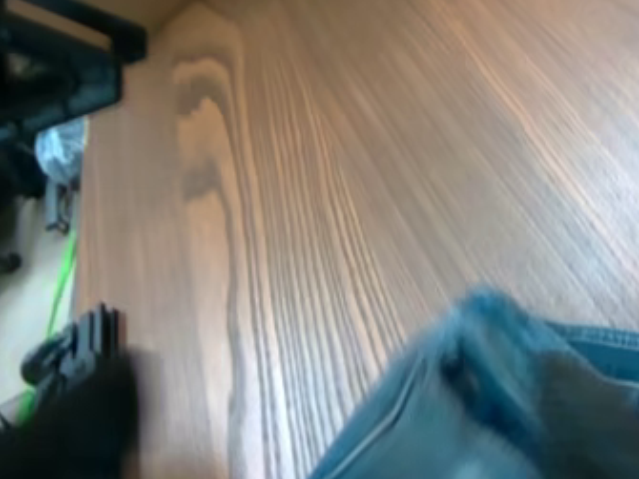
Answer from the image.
[INFO] forward reach from the jaw tips to the jeans @ (x=498, y=394) (millimeters): 163
[INFO] Up/down (gripper camera) from the gripper's centerline to the jeans @ (x=498, y=394): down
[INFO] the jeans @ (x=498, y=394) lateral offset from jaws (millimeters; use signs: + is right): +81
